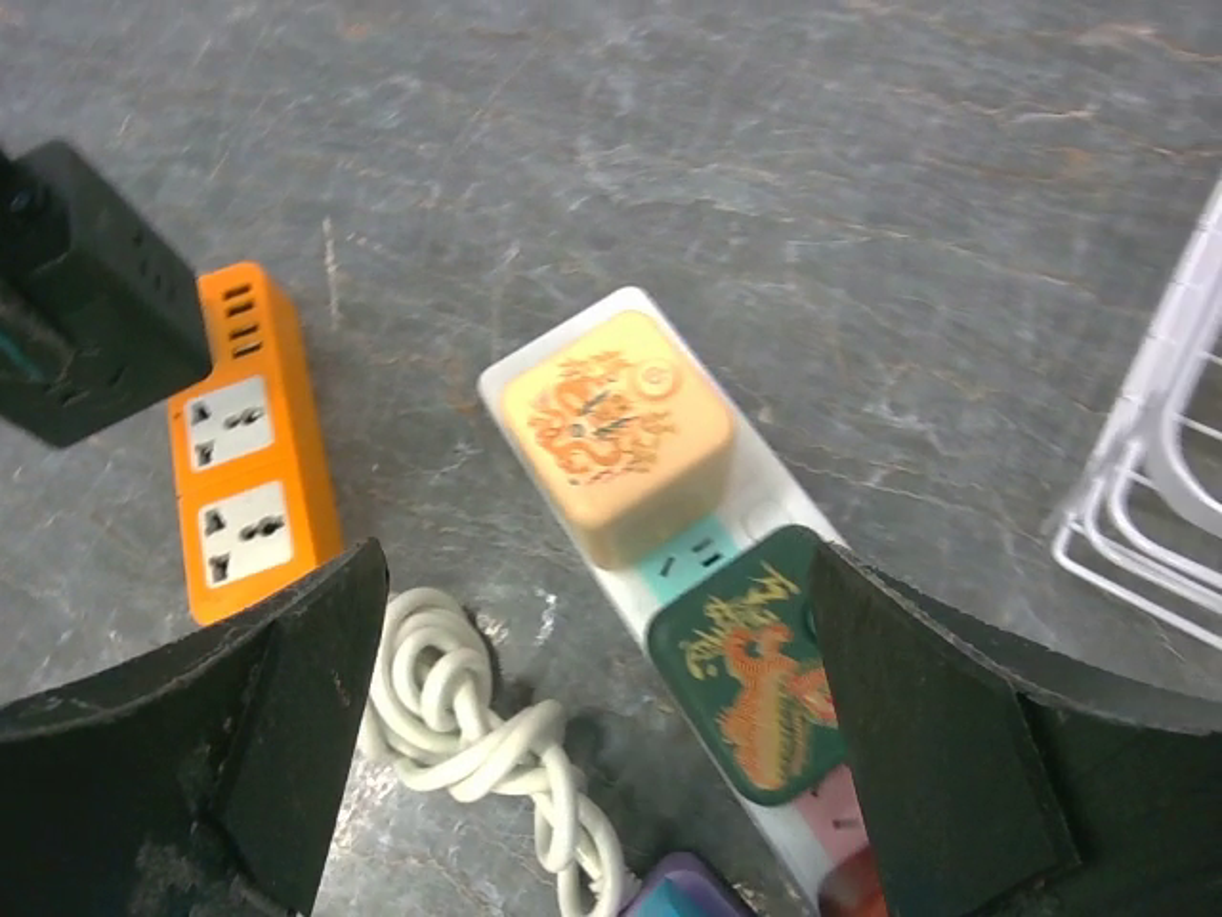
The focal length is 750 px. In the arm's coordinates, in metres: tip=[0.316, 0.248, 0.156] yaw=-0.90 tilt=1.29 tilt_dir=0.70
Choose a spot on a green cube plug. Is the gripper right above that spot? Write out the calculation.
Green cube plug: at (749, 660)
Going straight down, the gripper lands at: (635, 672)
Error right in the picture ≈ 0.034 m
Error up in the picture ≈ -0.010 m
Picture right, in the arm's axes = (cos(yaw), sin(yaw)) = (cos(-0.90), sin(-0.90)) = (0.622, -0.783)
Picture up, in the arm's axes = (-sin(yaw), cos(yaw)) = (0.783, 0.622)
Move = error right · picture right + error up · picture up = 0.034 · (0.622, -0.783) + (-0.010) · (0.783, 0.622) = (0.013, -0.033) m
Target = tip + move = (0.316, 0.248) + (0.013, -0.033) = (0.329, 0.215) m
Length of the move = √(0.013² + (-0.033)²) = 0.035 m
Lined up (within 0.02 m)? 0.035 ≥ 0.02, so no
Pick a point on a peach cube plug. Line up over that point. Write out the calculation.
Peach cube plug: at (617, 430)
Going straight down, the gripper lands at: (635, 672)
Error right in the picture ≈ 0.002 m
Error up in the picture ≈ 0.055 m
Picture right, in the arm's axes = (cos(yaw), sin(yaw)) = (cos(-0.90), sin(-0.90)) = (0.622, -0.783)
Picture up, in the arm's axes = (-sin(yaw), cos(yaw)) = (0.783, 0.622)
Move = error right · picture right + error up · picture up = 0.002 · (0.622, -0.783) + 0.055 · (0.783, 0.622) = (0.044, 0.033) m
Target = tip + move = (0.316, 0.248) + (0.044, 0.033) = (0.360, 0.281) m
Length of the move = √(0.044² + 0.033²) = 0.055 m
Lined up already (within 0.02 m)? 0.055 ≥ 0.02, so no
